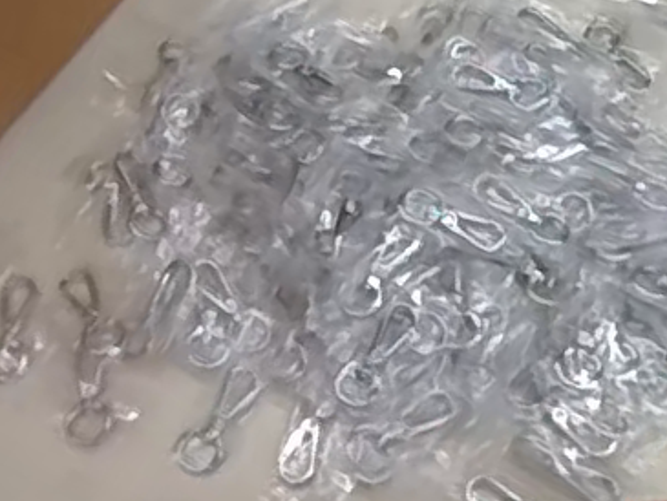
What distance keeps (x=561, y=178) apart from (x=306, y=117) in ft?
0.491

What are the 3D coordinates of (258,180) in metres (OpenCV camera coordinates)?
(-0.039, -0.037, 0.553)

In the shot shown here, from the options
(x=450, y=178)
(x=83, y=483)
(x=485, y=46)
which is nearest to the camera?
(x=83, y=483)

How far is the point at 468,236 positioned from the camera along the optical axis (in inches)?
21.00

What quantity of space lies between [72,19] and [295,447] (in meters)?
0.298

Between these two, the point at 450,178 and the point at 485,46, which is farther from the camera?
the point at 485,46

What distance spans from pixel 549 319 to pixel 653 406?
6.7 centimetres

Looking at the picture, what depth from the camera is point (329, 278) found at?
529 mm

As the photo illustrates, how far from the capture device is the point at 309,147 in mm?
568

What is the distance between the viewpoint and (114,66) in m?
0.637

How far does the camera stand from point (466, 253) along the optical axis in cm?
53.9

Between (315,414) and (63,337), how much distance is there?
5.46 inches

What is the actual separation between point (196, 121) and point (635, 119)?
0.257 m

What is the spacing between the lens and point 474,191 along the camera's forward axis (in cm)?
54.9

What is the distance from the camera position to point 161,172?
1.949ft

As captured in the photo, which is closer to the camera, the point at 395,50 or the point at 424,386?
the point at 424,386

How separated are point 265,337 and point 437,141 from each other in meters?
0.146

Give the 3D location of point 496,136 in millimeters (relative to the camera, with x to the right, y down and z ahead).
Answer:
(90, -63, 574)

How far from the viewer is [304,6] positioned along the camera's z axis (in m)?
0.648

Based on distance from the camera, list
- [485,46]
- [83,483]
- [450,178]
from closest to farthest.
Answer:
[83,483]
[450,178]
[485,46]

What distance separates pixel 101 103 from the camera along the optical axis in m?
0.622

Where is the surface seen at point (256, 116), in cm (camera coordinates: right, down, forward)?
(-4.4, -7.7, 59.9)

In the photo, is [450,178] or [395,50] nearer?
[450,178]
